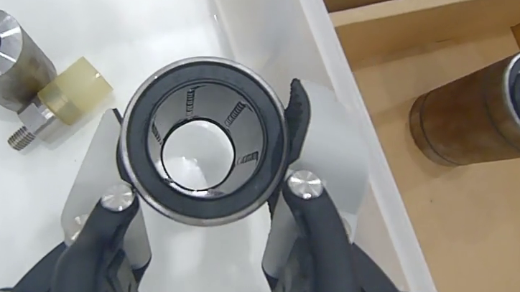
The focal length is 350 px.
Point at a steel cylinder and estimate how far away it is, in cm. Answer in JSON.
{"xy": [504, 118], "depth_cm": 15.5}
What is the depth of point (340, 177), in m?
0.096
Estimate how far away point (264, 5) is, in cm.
15.7
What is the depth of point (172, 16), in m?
0.223
